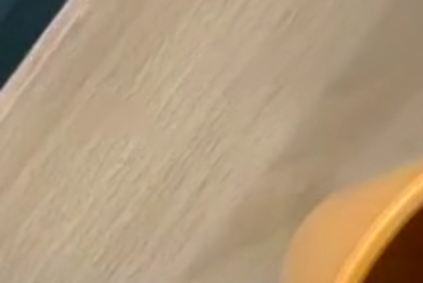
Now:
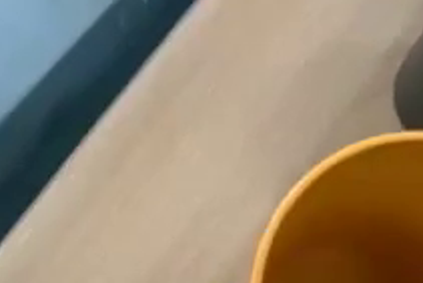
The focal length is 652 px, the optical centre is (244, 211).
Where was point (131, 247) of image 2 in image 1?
[110, 178]
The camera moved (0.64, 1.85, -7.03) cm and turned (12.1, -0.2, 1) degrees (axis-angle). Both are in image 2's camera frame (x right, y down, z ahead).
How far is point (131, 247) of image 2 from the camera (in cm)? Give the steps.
Match in image 1: (110, 178)
Lens distortion: small
With the camera's turn undone = (110, 178) rotated by (-12.1, 0.2, -1) degrees = (111, 319)
Disparity in y = 319 - 247 = 72 px
Pixels from centre = 319 - 211 = 108 px
Depth = (focal length * move down - pixels from centre * move ahead) / disparity = (652 * 1.85 - 108 * (-7.03)) / 72 = (1206.2 - (-759.24)) / 72 = 1965.44 / 72 = 27.3 cm
